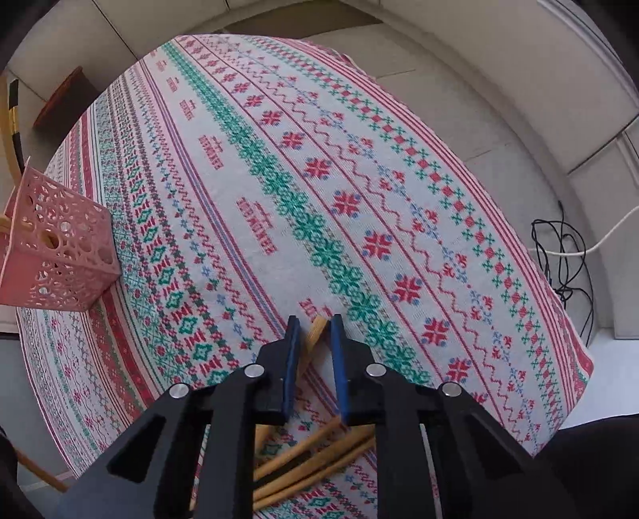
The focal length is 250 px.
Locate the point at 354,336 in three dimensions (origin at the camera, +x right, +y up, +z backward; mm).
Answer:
(20, -37, -123)

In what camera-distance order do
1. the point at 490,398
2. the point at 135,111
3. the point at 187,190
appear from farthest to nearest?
the point at 135,111 → the point at 187,190 → the point at 490,398

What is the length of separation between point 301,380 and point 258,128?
163mm

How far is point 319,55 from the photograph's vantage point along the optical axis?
0.17 metres

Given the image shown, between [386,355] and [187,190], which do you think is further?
[187,190]

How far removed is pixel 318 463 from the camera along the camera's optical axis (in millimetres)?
107

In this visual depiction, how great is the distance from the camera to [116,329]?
0.14 meters

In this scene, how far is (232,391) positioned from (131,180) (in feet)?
0.64

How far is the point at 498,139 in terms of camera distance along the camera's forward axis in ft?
1.45

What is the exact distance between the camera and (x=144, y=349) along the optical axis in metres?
0.13

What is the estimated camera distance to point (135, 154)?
16.4 cm

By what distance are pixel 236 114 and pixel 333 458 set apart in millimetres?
241

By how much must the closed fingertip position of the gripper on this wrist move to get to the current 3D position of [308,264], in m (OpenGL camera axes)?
(-0.005, 0.036, -0.002)

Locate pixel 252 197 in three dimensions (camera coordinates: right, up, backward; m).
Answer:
(-0.038, 0.040, -0.141)

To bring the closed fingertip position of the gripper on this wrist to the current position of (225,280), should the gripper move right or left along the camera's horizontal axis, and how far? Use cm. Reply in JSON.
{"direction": "left", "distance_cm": 5.2}

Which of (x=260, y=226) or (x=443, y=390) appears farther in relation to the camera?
(x=260, y=226)

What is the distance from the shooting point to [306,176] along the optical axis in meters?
0.14

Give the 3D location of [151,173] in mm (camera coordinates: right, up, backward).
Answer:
(-131, 72, -156)

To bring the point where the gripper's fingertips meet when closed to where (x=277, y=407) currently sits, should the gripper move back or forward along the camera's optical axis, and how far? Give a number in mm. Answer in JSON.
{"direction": "back", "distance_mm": 63}

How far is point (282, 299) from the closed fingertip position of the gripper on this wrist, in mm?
26

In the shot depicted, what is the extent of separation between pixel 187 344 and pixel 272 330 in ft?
0.18

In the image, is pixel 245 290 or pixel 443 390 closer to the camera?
pixel 443 390

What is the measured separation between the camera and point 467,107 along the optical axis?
466 mm

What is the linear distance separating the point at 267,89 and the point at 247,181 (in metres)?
0.09

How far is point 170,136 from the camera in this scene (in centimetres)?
16.1

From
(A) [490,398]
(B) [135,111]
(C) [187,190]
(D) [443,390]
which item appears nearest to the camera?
(D) [443,390]

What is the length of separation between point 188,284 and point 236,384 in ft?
0.28
